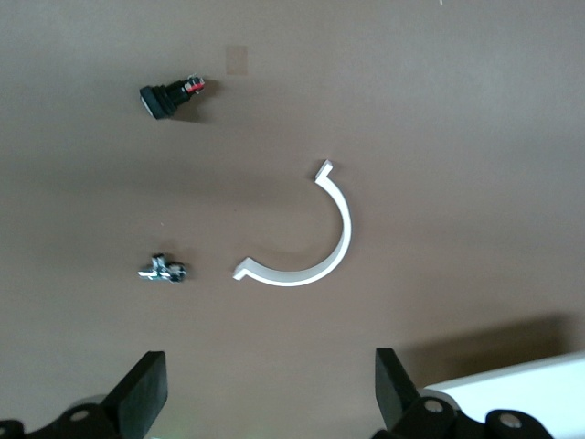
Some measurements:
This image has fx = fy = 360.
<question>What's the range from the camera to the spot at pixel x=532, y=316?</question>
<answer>Maybe 48.9 centimeters.</answer>
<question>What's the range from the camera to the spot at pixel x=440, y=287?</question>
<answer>Maybe 47.9 centimeters.</answer>
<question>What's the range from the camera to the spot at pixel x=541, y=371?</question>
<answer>Maybe 44.5 centimeters.</answer>
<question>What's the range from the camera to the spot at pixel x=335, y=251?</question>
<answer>Maybe 46.1 centimeters.</answer>
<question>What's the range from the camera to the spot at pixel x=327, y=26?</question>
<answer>Maybe 36.3 centimeters.</answer>
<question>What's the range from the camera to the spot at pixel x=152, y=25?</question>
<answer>Maybe 37.0 centimeters.</answer>
